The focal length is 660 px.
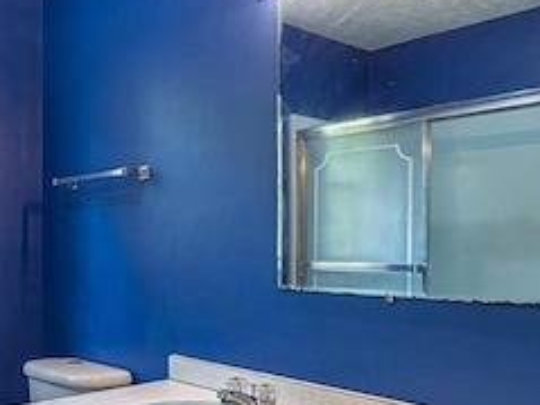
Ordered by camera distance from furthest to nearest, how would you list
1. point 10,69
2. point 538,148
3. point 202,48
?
1. point 10,69
2. point 202,48
3. point 538,148

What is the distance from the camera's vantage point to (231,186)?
186cm

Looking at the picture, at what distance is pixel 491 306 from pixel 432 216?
23 cm

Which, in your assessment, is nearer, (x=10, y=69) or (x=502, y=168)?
(x=502, y=168)

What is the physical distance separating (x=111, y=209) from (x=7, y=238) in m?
0.55

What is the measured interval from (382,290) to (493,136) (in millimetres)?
399

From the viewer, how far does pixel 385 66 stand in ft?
5.19

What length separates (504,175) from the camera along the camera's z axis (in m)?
1.35

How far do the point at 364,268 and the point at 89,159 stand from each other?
49.5 inches

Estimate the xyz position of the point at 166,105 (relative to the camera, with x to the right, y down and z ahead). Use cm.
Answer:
(-33, -30, 209)

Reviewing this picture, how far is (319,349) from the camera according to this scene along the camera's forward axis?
5.30 ft

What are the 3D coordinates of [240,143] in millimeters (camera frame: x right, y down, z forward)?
(-89, -156, 1855)

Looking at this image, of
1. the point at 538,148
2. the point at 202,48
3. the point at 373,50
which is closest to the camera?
the point at 538,148

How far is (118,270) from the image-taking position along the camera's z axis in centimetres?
223

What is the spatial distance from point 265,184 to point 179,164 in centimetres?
38

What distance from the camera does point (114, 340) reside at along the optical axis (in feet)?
7.31

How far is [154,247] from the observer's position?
209 cm

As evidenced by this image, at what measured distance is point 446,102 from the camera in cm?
146

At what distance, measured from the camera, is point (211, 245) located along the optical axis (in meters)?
1.91

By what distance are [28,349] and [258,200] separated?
133 centimetres

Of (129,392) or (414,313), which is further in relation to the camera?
(129,392)

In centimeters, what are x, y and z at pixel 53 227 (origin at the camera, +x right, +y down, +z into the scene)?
(-88, 10, 258)
